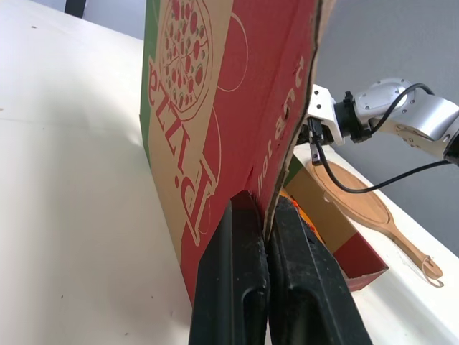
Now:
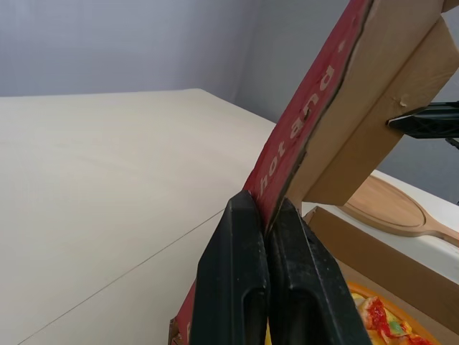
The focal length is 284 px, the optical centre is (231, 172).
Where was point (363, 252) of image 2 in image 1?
[302, 197]
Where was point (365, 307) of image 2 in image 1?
hidden
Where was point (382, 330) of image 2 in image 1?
hidden
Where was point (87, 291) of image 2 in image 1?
[103, 128]
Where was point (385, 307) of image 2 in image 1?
hidden
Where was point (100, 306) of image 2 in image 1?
[107, 136]
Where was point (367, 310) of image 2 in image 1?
hidden
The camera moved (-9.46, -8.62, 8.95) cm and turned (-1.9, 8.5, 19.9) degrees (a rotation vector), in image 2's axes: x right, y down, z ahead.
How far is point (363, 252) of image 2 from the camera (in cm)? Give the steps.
Match in image 1: (302, 197)
Lens distortion: small
With the camera's turn undone = (302, 197) rotated by (1.9, -8.5, -19.9) degrees = (262, 169)
Parallax in x = 262 - 363 = -101 px
Pixels from centre = 262 - 231 = 31 px
Depth = (focal length * move right - pixels from centre * move ahead) / parallax = (284 * (-9.46) - 31 * 8.95) / (-101) = (-2686.64 - 277.45) / (-101) = -2964.09 / (-101) = 29.3 cm
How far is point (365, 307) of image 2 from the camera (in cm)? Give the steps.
Match in image 1: hidden, so can't triangulate
Depth by eye ≈ 23.9 cm
